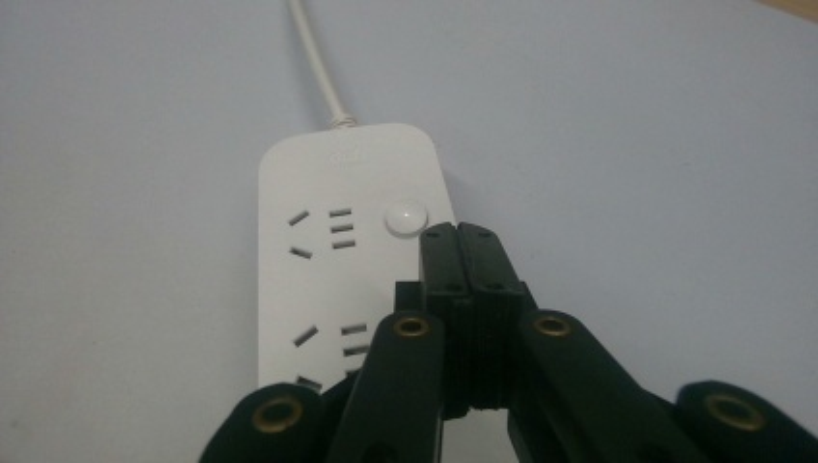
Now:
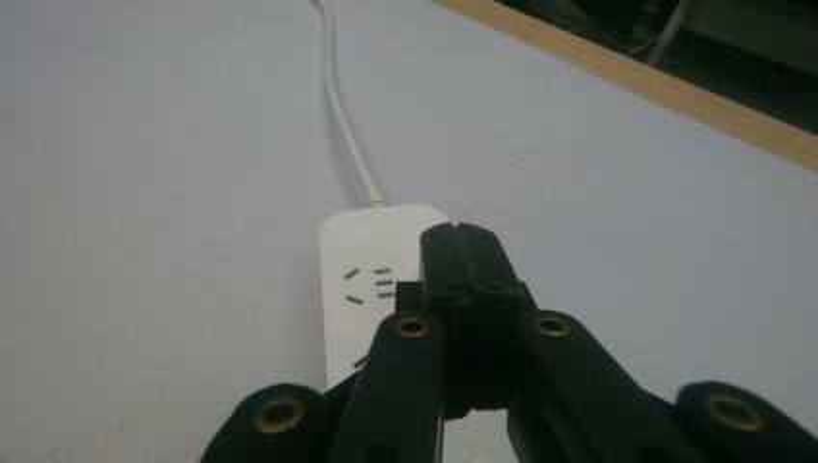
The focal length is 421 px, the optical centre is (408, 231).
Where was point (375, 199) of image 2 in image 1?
[338, 120]
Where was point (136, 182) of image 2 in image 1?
[52, 114]
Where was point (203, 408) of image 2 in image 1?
[120, 392]
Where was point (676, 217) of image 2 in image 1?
[738, 133]
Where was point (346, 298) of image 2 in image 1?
[290, 250]
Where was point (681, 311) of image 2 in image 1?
[745, 255]
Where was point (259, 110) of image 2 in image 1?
[207, 22]
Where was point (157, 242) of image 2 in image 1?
[74, 186]
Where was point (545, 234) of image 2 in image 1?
[564, 161]
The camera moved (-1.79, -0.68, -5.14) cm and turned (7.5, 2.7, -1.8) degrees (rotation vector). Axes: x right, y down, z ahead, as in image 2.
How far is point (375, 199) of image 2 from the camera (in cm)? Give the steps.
Same point in image 1: (338, 120)
Lens distortion: small
Without the rotation = (338, 120) rotated by (-7.5, -2.7, 1.8) degrees = (322, 174)
Disparity in x = 322 − 375 = -53 px
Pixels from centre = 322 − 408 = -86 px
Depth = (focal length × move right − pixels from centre × move ahead) / disparity = (421 × (-1.79) − (-86) × (-5.14)) / (-53) = (-753.59 − 442.04) / (-53) = -1195.63 / (-53) = 22.6 cm
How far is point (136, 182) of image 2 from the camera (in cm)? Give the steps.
Same point in image 1: (52, 114)
Lens distortion: small
Without the rotation = (52, 114) rotated by (-7.5, -2.7, 1.8) degrees = (31, 157)
Disparity in x = 31 − 136 = -105 px
Pixels from centre = 31 − 408 = -377 px
Depth = (focal length × move right − pixels from centre × move ahead) / disparity = (421 × (-1.79) − (-377) × (-5.14)) / (-105) = (-753.59 − 1937.78) / (-105) = -2691.37 / (-105) = 25.6 cm
